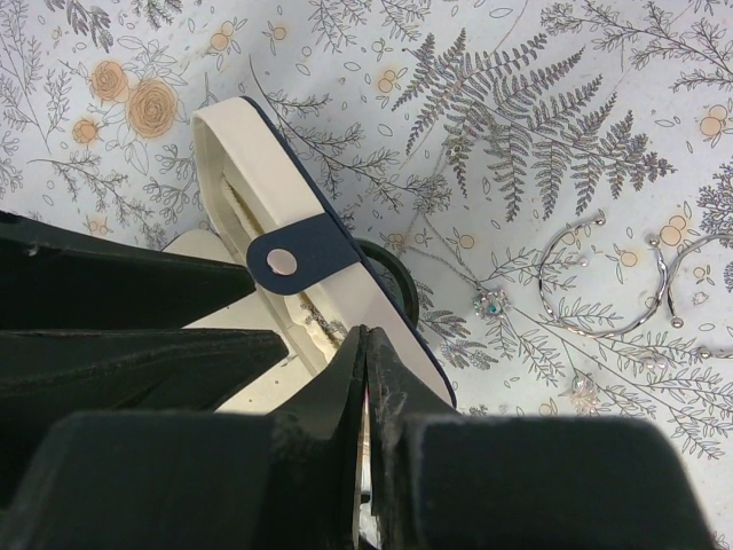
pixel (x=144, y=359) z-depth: 11.8 cm
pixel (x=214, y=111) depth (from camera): 16.8 cm
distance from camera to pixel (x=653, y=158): 24.0 cm
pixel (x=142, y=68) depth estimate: 30.4 cm
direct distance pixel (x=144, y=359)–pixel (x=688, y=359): 26.4 cm
